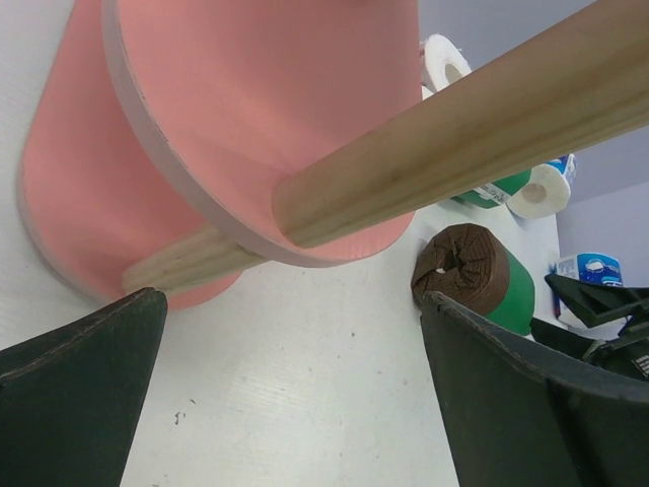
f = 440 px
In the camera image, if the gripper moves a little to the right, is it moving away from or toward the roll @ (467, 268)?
Toward.
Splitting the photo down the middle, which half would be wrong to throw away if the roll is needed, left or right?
Right.
